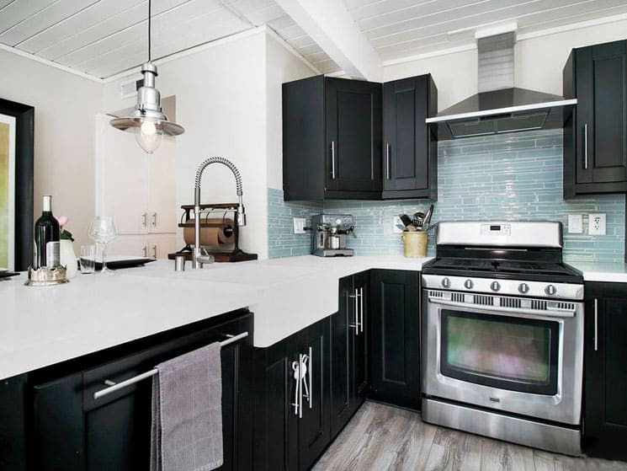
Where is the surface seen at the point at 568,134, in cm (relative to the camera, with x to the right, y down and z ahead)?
(161, -64, 235)

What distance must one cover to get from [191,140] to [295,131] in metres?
0.79

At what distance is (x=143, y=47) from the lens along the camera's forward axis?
9.03 ft

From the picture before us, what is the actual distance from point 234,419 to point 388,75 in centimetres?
282

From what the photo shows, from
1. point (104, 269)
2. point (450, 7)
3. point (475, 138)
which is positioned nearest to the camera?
point (104, 269)

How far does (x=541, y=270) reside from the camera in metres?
2.02

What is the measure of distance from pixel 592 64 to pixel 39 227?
9.54ft

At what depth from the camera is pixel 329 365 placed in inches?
72.5

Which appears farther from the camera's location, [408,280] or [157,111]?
[408,280]

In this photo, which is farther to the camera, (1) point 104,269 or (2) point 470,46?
(2) point 470,46

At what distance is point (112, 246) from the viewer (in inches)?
126

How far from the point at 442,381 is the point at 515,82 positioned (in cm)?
211

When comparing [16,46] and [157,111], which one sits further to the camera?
[16,46]

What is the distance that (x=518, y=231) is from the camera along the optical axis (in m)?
2.41

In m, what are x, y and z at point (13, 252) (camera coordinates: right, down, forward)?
(-2.08, 0.12, 2.55)

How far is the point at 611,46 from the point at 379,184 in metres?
1.52

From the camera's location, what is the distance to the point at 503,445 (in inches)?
79.5

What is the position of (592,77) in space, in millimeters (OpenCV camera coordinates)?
(1613, -912, 2160)

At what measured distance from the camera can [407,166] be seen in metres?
2.62

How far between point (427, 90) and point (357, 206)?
1.03 meters

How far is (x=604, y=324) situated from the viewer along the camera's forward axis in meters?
1.86

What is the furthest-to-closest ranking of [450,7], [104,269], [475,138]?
[475,138], [450,7], [104,269]

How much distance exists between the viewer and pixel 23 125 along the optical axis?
2.64 meters
